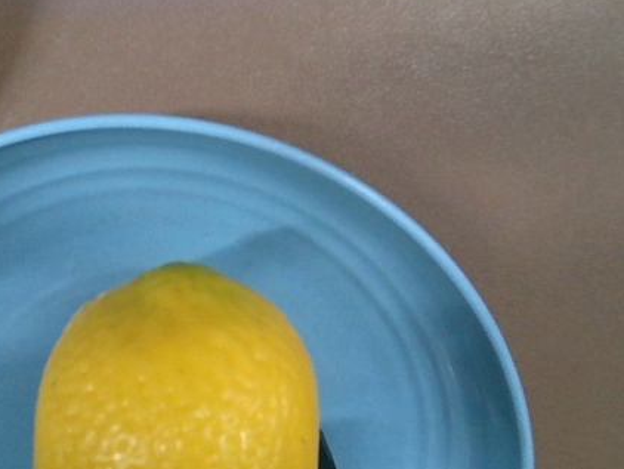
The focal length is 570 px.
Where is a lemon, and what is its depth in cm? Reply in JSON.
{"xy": [176, 426], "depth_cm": 10.1}
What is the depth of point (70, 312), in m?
0.15
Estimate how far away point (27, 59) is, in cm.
14.2
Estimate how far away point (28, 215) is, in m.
0.14
